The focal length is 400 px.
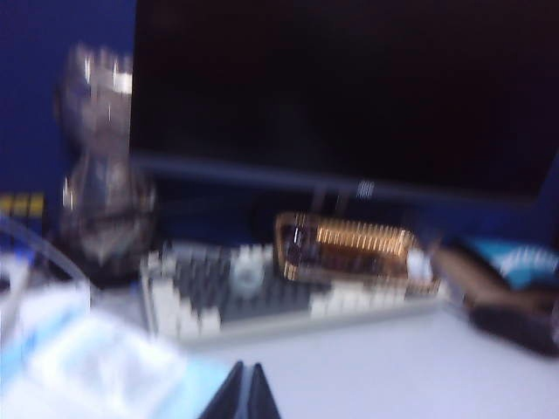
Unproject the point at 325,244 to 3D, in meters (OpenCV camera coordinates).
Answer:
(0.060, 0.054, 0.618)

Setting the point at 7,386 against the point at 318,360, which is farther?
the point at 318,360

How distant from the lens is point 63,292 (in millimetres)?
495

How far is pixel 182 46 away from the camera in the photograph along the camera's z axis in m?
0.431

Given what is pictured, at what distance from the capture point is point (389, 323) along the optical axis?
579 millimetres

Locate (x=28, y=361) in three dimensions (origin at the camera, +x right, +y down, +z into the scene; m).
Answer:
(-0.214, 0.125, 0.328)

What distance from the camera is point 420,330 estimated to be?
57.7 centimetres

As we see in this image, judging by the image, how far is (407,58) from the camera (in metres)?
0.501

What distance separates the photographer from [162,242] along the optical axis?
1.999 ft

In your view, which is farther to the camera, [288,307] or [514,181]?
[514,181]

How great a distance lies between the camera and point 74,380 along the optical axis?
322 millimetres

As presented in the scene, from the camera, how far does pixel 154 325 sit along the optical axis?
0.448m

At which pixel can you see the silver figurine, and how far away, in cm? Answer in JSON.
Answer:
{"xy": [100, 192], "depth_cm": 50.9}

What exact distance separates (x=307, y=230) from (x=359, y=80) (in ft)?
0.758

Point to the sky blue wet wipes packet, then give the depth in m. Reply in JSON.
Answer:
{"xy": [83, 362], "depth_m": 0.337}

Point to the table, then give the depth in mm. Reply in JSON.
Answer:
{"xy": [384, 366], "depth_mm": 492}

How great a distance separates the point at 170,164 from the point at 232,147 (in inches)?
3.05

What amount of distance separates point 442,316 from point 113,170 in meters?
0.525

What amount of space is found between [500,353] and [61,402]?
540 millimetres

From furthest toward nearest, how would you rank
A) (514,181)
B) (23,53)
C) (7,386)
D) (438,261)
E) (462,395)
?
(438,261), (514,181), (23,53), (462,395), (7,386)
